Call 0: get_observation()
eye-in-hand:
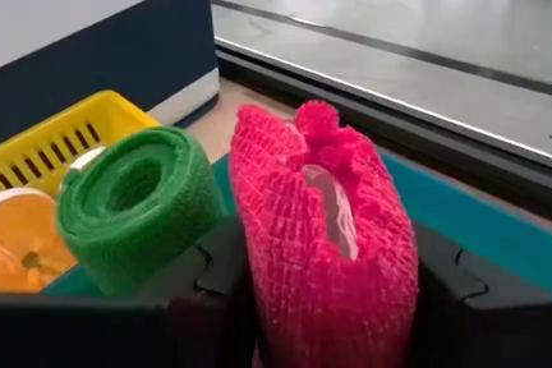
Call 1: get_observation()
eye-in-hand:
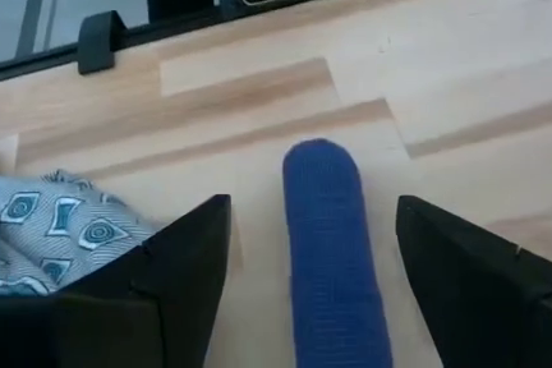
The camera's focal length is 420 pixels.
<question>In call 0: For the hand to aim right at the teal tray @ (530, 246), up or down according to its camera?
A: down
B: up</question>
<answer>A</answer>
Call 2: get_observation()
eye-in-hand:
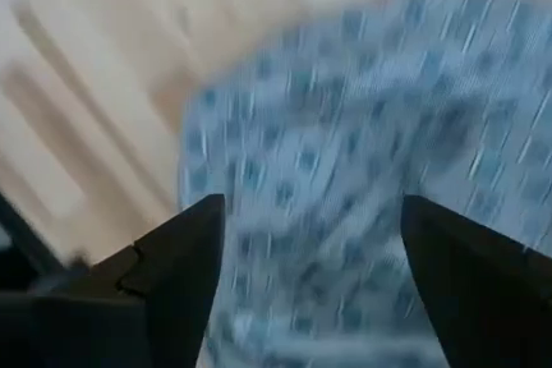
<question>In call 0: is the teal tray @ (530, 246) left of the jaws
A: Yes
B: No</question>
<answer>B</answer>
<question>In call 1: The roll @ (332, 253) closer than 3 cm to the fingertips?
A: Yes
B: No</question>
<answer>B</answer>
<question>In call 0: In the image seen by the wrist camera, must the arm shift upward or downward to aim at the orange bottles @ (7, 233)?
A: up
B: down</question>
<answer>B</answer>
